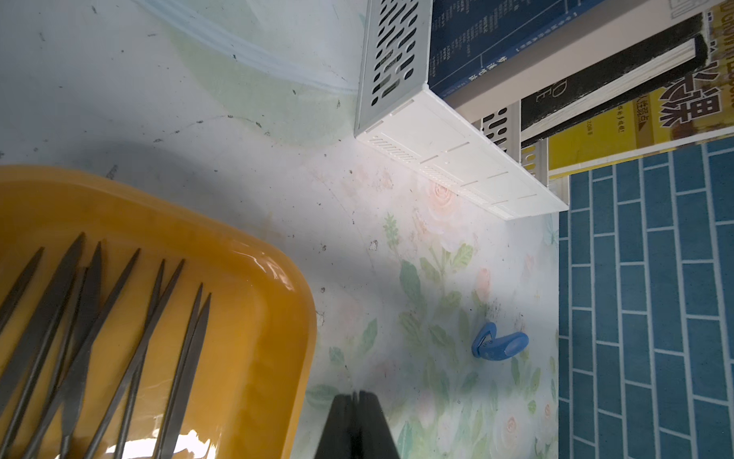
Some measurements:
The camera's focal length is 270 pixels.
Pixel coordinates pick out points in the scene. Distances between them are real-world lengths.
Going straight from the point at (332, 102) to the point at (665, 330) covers 73 centimeters.
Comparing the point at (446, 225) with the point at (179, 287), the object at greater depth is the point at (446, 225).
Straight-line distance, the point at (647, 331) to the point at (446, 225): 52 centimeters.
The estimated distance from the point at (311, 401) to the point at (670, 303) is 71 centimeters.
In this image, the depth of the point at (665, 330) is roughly 54 centimeters.
